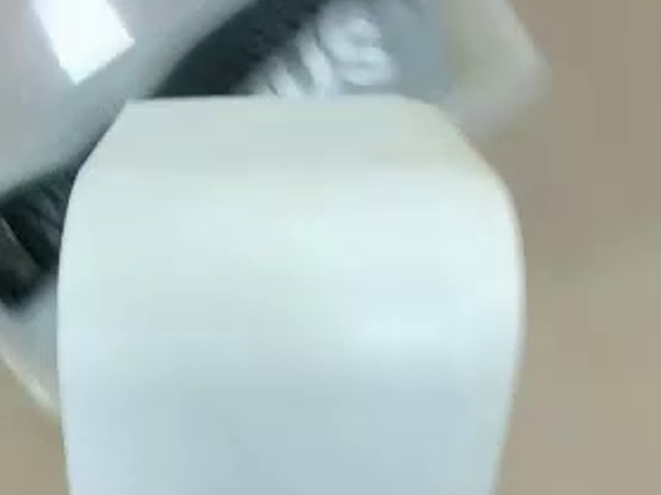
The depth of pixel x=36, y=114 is 33.3 cm.
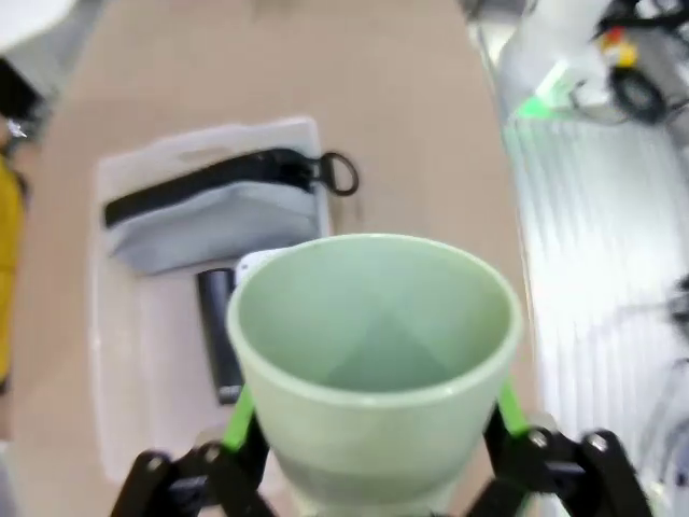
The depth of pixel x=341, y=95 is 42.9 cm.
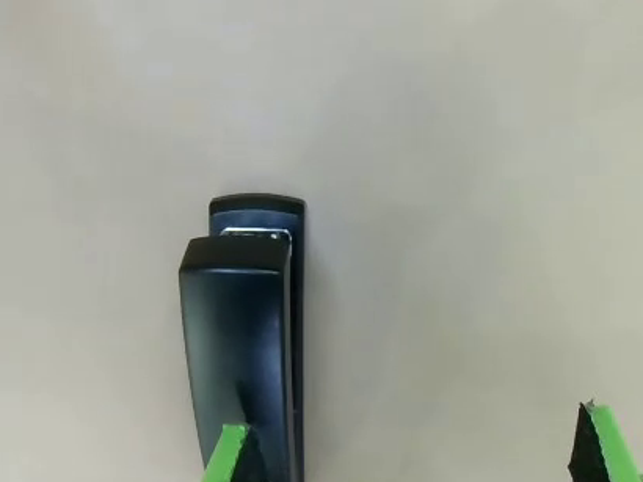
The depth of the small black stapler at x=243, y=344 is 15.0 cm.
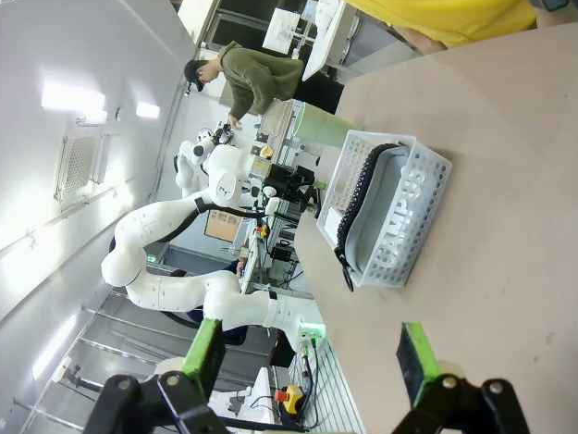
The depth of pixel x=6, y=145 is 145.4 cm.
